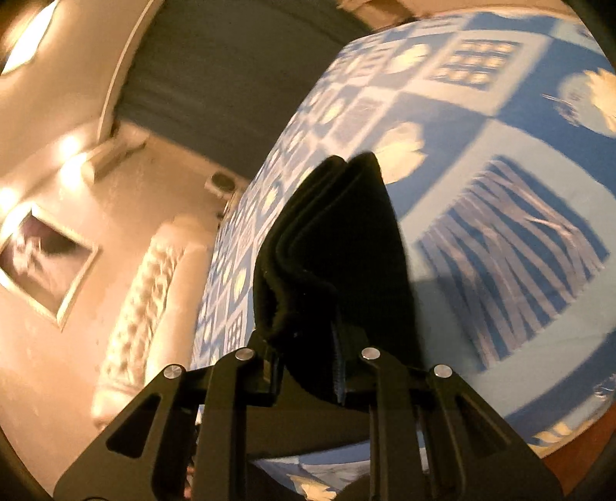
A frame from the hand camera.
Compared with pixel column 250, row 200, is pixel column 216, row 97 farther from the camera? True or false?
True.
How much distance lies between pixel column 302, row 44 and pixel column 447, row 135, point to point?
About 2.87 metres, straight-line.
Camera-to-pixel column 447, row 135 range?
I'd say 0.24 metres.
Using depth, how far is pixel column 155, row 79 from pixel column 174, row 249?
They're about 2.38 metres apart.
